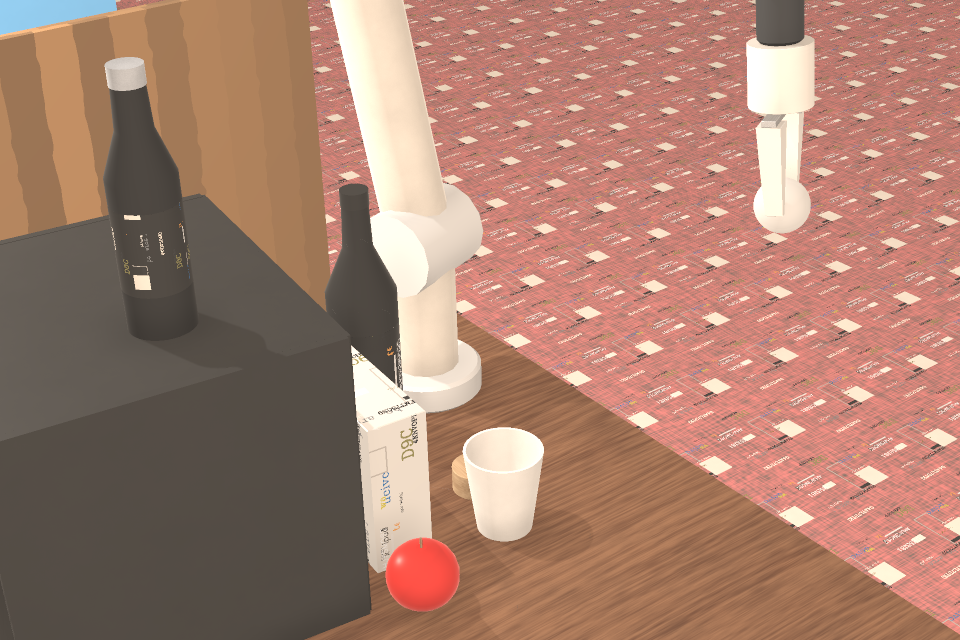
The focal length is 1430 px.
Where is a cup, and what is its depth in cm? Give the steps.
Location: (503, 491)
Opposite edges: (503, 427), (503, 540)
Span in pixels = 540 - 427 = 113 px
Physical span ~ 11.2 cm
Distance from the camera = focal length * physical span / span in pixels = 1430 * 11.2 / 113 = 141.7 cm
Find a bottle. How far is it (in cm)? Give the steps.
Location: (146, 213)
Opposite edges: (122, 57), (167, 339)
Span in pixels = sqrt((167 - 122)**2 + (339 - 57)**2) = 286 px
Physical span ~ 23.6 cm
Distance from the camera = focal length * physical span / span in pixels = 1430 * 23.6 / 286 = 118.0 cm
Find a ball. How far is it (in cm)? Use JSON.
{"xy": [792, 208], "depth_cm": 129.0}
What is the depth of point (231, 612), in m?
1.247
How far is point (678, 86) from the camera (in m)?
4.384
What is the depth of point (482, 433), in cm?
143.1
